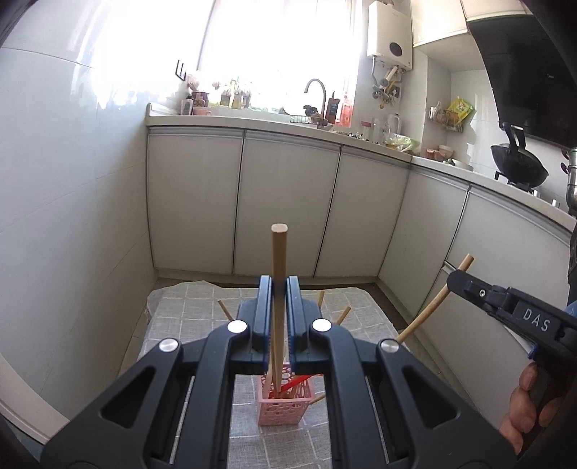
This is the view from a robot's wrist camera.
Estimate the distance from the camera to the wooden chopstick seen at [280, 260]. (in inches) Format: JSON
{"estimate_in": 4.0}
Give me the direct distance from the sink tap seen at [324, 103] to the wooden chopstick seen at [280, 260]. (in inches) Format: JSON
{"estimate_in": 49.2}
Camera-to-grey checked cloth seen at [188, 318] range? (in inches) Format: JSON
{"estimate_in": 17.0}
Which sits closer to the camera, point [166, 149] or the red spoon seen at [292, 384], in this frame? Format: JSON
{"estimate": "red spoon seen at [292, 384]"}
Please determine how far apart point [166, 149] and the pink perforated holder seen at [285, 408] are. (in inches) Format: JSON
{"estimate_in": 33.3}
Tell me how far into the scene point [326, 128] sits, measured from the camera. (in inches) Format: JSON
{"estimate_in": 45.3}
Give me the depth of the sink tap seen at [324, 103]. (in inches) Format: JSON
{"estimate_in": 43.3}
